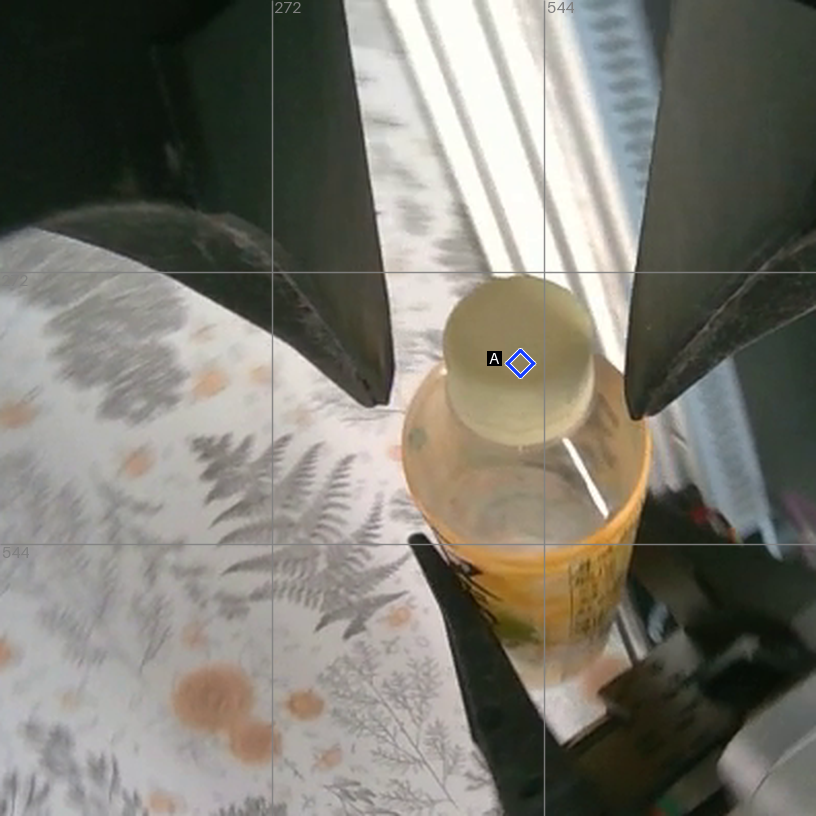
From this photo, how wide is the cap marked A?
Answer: 1.1in.
